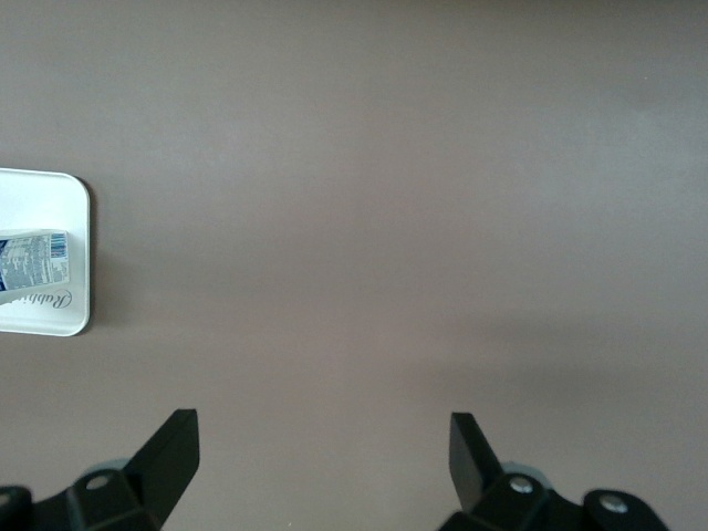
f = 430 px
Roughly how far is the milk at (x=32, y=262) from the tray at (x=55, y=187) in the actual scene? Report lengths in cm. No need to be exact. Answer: 11 centimeters.
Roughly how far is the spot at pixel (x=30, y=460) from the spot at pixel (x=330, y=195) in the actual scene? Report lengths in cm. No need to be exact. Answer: 58 centimeters.
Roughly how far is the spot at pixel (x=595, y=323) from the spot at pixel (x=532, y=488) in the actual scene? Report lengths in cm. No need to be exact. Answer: 55 centimeters.
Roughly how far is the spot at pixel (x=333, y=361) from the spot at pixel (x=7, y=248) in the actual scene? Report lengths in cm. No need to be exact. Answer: 41 centimeters.
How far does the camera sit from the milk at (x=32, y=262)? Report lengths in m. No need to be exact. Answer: 0.52 meters.
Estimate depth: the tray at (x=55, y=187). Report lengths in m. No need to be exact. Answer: 0.56 meters.
